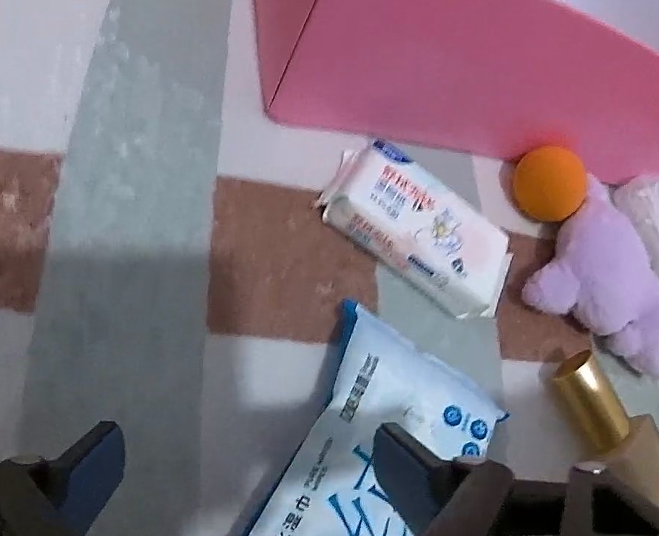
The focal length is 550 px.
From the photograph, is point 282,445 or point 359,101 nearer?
point 282,445

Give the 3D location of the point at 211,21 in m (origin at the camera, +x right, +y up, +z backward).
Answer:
(-0.056, 0.128, -0.259)

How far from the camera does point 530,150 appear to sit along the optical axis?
0.286m

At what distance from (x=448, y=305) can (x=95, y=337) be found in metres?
0.144

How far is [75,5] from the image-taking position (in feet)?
0.766

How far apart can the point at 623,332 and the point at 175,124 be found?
0.786ft

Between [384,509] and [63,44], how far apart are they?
24.2 centimetres

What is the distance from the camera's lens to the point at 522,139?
10.79 inches

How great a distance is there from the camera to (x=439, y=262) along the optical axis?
0.222 m

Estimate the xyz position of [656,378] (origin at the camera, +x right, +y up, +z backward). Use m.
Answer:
(0.182, -0.056, -0.261)

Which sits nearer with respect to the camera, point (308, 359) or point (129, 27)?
point (308, 359)

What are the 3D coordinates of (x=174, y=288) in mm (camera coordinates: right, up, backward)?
(-57, -7, -198)

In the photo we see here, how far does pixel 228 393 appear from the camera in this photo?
19.1 cm

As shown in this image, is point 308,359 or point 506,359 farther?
point 506,359

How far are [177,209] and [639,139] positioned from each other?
0.838ft

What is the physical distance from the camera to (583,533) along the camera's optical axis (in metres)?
0.070

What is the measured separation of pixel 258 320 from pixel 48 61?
152 mm

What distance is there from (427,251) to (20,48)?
0.670 feet

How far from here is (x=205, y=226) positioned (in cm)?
21.2

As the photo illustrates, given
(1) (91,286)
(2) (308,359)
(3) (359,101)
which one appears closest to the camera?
(1) (91,286)

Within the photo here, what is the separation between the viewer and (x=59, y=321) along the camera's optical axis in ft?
0.579

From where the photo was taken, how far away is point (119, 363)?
0.589ft

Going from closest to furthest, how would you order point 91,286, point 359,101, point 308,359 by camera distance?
point 91,286 → point 308,359 → point 359,101
